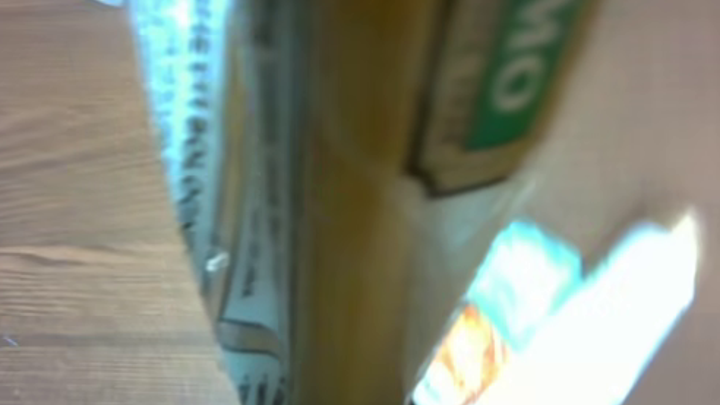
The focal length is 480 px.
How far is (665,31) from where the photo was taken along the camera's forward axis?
38.2 cm

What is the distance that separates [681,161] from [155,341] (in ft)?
1.438

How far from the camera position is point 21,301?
383mm

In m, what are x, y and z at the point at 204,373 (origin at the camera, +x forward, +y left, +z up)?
(0.374, 0.124, -0.137)

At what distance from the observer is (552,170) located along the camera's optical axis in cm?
37.5

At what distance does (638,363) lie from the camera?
14.27 inches

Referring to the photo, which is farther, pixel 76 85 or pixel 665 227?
pixel 76 85

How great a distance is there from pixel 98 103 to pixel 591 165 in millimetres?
407

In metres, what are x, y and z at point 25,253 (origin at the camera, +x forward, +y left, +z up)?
(0.386, 0.281, -0.043)

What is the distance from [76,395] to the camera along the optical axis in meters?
0.376

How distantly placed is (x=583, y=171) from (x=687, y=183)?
0.079 metres

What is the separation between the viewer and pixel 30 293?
384mm

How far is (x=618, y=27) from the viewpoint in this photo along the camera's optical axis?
0.384 m

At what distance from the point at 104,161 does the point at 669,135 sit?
1.495 feet

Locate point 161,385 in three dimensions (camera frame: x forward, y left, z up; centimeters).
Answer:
(37.4, 15.9, -14.7)

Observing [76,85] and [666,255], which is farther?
[76,85]

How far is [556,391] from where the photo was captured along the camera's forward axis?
1.184 feet

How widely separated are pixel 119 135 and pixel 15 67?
11.4 centimetres

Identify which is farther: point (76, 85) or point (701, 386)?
point (76, 85)

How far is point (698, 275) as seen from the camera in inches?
14.48

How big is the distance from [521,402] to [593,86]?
0.825 feet
